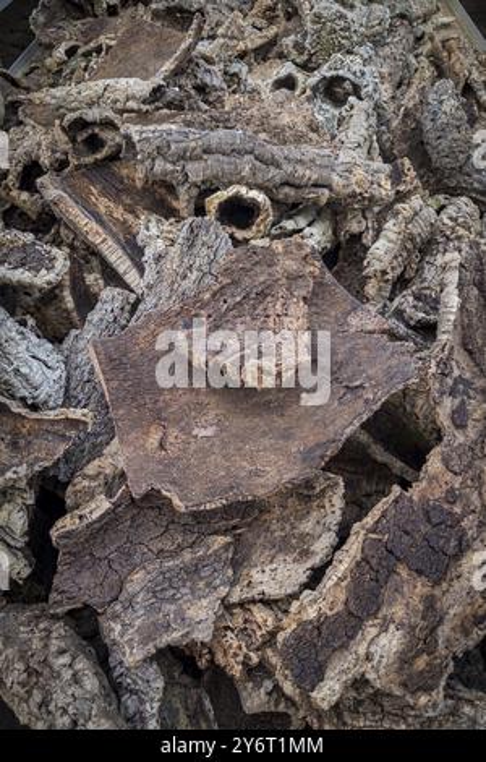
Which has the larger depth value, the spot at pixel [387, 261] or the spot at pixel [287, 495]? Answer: spot at pixel [387, 261]
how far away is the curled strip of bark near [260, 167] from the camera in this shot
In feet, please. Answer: 6.6
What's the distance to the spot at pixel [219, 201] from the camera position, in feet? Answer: 6.6
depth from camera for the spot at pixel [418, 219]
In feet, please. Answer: 6.8
